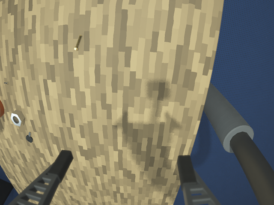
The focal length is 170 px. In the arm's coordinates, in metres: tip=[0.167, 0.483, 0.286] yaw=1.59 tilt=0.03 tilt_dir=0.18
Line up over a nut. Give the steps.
Nut: at (19, 116)
Spot straight below the gripper: (142, 66)
Gap right in the picture ≈ -0.338 m
Gap up in the picture ≈ -0.119 m
Picture right, in the arm's axes = (cos(yaw), sin(yaw)) = (cos(1.59), sin(1.59)) = (-0.019, 1.000)
Picture up, in the arm's axes = (-sin(yaw), cos(yaw)) = (-1.000, -0.019)
Move = gap right × picture right + gap up × picture up = -0.338 × (-0.019, 1.000) + (-0.119) × (-1.000, -0.019) = (0.125, -0.336) m
New position = tip + move = (0.167, 0.483) + (0.125, -0.336) = (0.292, 0.147) m
Distance to move = √(0.125² + (-0.336)²) = 0.358 m
Lined up to begin with (within 0.02 m)? 0.358 ≥ 0.02, so no
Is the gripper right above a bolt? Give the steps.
Bolt: at (77, 43)
Spot straight below the gripper: (142, 66)
Gap right in the picture ≈ -0.129 m
Gap up in the picture ≈ 0.049 m
Picture right, in the arm's axes = (cos(yaw), sin(yaw)) = (cos(1.59), sin(1.59)) = (-0.019, 1.000)
Picture up, in the arm's axes = (-sin(yaw), cos(yaw)) = (-1.000, -0.019)
Move = gap right × picture right + gap up × picture up = -0.129 × (-0.019, 1.000) + 0.049 × (-1.000, -0.019) = (-0.047, -0.130) m
New position = tip + move = (0.167, 0.483) + (-0.047, -0.130) = (0.120, 0.353) m
Distance to move = √((-0.047)² + (-0.130)²) = 0.138 m
Lined up (within 0.02 m)? 0.138 ≥ 0.02, so no
